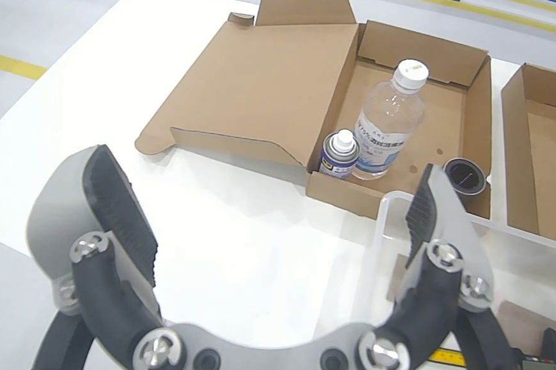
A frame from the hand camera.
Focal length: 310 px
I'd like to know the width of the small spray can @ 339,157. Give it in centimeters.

4.1

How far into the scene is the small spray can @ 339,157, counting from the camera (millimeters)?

343

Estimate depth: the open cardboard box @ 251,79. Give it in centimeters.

49.6

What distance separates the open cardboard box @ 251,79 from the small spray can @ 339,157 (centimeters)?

22.4

